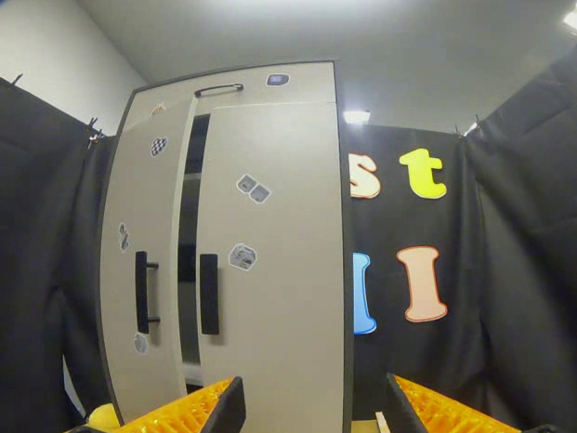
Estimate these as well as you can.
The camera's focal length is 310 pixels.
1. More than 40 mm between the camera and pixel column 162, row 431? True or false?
True
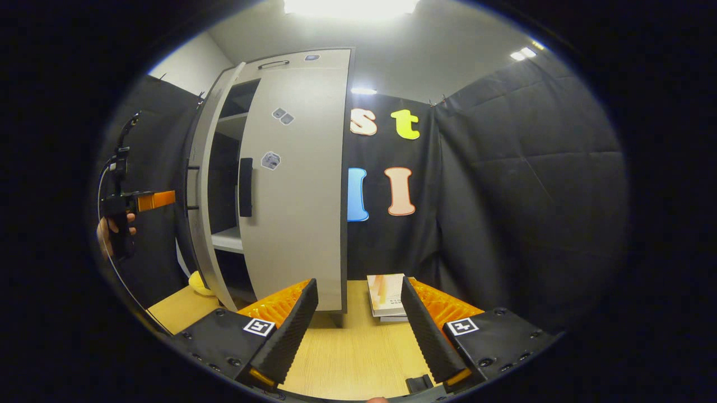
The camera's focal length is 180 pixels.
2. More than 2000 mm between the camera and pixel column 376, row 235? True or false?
False
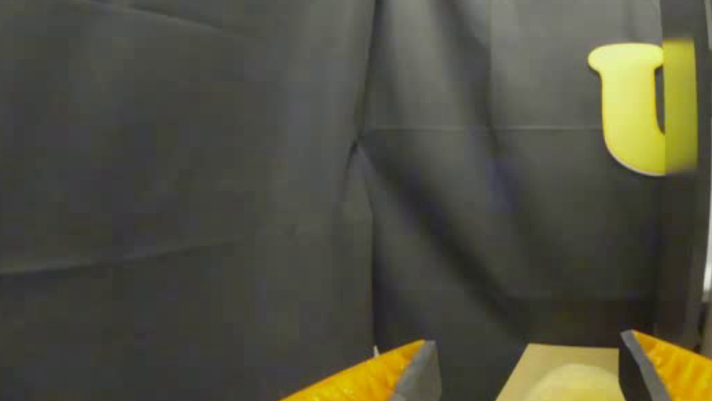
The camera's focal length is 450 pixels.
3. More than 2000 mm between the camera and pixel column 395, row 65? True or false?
False
